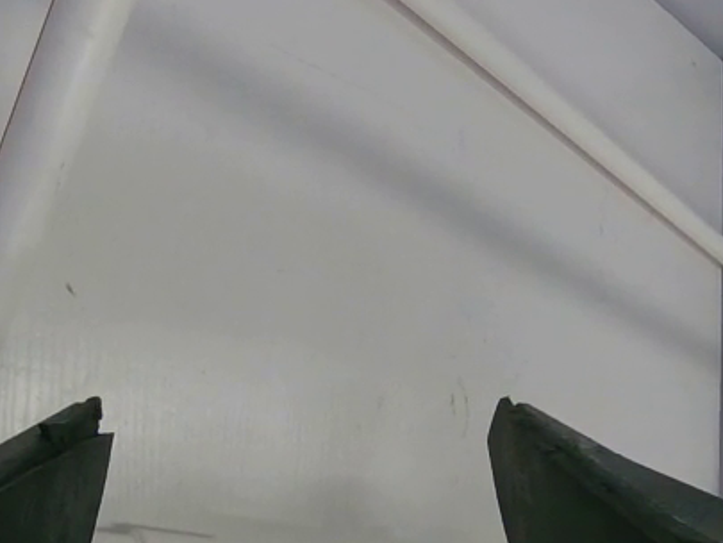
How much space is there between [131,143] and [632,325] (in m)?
0.56

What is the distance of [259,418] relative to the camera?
418mm

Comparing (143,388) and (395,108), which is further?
(395,108)

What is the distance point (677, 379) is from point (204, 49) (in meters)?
0.64

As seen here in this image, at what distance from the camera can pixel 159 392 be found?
374 mm

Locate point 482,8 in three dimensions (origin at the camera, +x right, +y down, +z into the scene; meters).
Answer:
(0.099, -0.217, 0.612)

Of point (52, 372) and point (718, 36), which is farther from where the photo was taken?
point (718, 36)

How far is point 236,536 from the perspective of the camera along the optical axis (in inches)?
15.62

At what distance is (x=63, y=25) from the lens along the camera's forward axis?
0.23m

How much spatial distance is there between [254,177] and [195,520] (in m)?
0.21

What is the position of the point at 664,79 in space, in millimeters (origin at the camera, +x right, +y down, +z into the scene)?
(340, -214, 835)

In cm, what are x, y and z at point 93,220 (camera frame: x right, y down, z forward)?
(-14.0, -2.7, 36.1)

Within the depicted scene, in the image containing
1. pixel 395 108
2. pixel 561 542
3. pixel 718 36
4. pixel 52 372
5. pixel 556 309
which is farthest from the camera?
pixel 718 36

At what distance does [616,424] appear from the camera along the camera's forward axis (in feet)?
2.31

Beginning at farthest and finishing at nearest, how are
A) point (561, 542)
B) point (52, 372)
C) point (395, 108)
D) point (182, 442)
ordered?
1. point (395, 108)
2. point (182, 442)
3. point (52, 372)
4. point (561, 542)

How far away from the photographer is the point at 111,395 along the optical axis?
0.36 metres

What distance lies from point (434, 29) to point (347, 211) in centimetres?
17.3

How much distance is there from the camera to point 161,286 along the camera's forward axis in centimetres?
38.3

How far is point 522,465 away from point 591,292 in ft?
1.95

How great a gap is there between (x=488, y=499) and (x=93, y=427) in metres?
0.48

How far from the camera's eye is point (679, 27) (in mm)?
871

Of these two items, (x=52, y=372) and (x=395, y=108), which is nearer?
(x=52, y=372)

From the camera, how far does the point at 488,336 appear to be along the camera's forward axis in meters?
0.58
